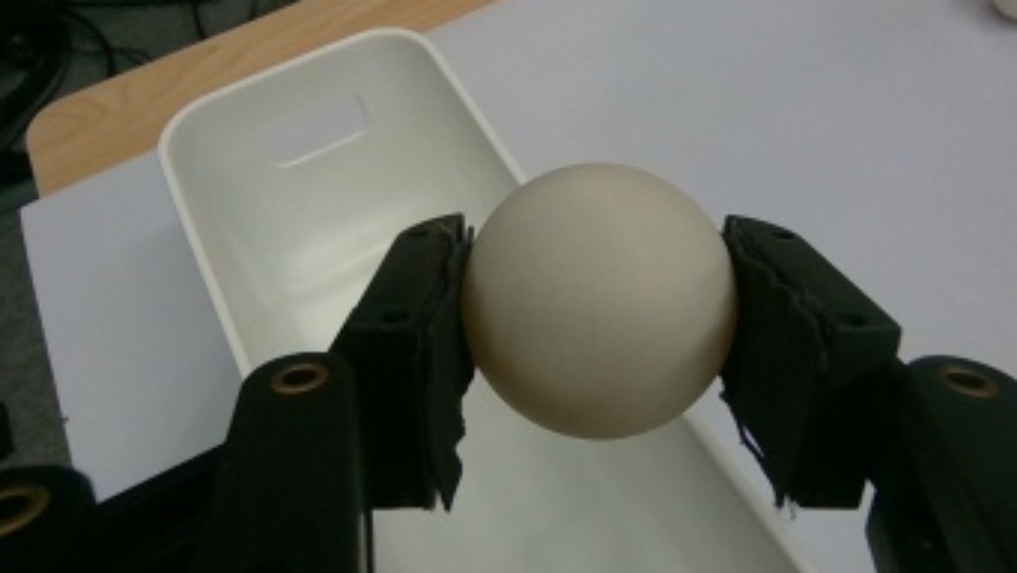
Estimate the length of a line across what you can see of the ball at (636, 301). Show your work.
True size ≈ 3.8 cm
Endpoints: (463, 301), (735, 301)
Size in the image = 735 - 463 = 272 px
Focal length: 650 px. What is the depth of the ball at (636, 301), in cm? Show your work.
Depth = focal length · true size / size in the image = 650 · 3.8 / 272 = 9.1 cm
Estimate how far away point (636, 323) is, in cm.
8.3
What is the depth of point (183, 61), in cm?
40.1
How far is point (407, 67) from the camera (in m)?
0.24
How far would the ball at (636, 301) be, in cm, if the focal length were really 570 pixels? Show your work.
Depth = focal length · true size / size in the image = 570 · 3.8 / 272 = 8.0 cm
